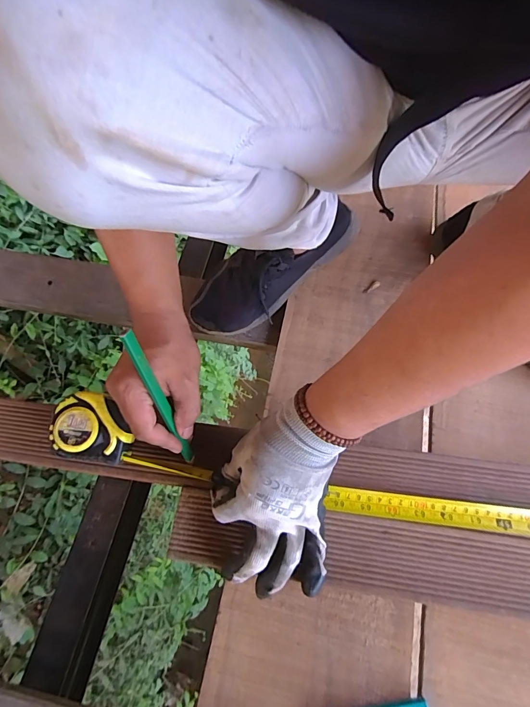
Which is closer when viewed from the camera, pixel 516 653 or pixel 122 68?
pixel 122 68

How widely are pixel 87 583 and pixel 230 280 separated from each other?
1.377 ft

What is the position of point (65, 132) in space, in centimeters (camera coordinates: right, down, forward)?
(-8.1, -9.0, 15.3)

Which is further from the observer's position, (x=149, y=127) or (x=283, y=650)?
(x=283, y=650)

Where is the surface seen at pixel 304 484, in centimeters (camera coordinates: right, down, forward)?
(3.2, 10.8, 31.2)

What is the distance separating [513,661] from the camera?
0.349 metres

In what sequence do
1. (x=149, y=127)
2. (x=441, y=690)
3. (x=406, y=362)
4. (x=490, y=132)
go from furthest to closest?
1. (x=441, y=690)
2. (x=490, y=132)
3. (x=406, y=362)
4. (x=149, y=127)

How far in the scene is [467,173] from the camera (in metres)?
0.338

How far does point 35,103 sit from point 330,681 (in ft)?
1.535

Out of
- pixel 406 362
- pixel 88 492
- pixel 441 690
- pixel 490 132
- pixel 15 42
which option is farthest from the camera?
pixel 88 492

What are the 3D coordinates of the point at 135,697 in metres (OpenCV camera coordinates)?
(-0.569, 1.517, 1.670)

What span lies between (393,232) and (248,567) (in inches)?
18.63

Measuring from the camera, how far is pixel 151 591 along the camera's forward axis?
163.0cm

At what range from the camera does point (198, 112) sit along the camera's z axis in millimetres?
174

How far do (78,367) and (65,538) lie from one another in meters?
0.665

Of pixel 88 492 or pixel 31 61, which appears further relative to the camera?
pixel 88 492

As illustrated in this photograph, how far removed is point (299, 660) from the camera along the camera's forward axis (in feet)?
1.164

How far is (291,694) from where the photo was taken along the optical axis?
0.344m

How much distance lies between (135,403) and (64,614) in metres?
0.329

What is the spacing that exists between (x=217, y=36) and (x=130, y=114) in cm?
5.6

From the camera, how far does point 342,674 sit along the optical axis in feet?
1.144

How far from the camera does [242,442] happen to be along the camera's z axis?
0.340m

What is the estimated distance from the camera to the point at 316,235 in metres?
0.438
